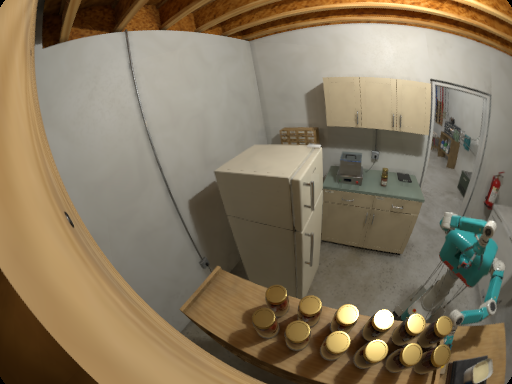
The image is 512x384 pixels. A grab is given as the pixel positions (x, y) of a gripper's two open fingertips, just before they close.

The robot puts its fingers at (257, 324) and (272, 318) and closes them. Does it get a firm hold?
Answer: No

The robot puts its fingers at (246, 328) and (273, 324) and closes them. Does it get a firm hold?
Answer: No

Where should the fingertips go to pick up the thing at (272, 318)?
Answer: [[251, 325], [278, 316]]

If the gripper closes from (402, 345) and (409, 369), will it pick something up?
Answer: Yes

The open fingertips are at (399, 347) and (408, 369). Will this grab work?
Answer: Yes

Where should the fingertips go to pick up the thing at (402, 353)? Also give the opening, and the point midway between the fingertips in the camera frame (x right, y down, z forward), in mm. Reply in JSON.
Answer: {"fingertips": [[402, 344], [410, 369]], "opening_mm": 90, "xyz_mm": [429, 469, 266]}

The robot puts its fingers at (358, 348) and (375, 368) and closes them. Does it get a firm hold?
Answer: Yes

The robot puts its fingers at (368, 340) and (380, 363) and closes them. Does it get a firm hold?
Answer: Yes

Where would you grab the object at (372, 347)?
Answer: [[365, 342], [378, 364]]

